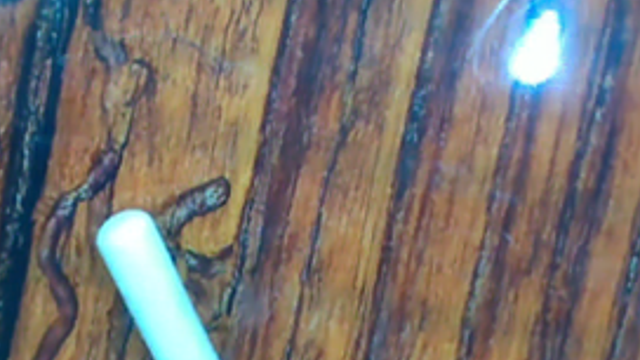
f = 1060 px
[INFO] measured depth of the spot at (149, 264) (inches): 10.3
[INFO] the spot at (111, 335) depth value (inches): 10.8
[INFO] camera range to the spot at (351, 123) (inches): 10.6
